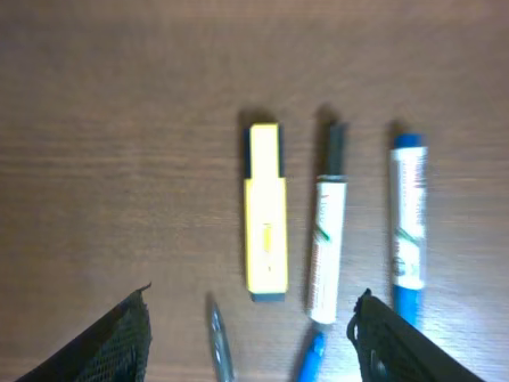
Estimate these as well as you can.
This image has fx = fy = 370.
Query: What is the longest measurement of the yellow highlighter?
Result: about 11.8 centimeters
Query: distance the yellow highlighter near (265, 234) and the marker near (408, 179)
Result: about 9.9 centimeters
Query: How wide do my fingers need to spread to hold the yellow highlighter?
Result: about 2.6 centimeters
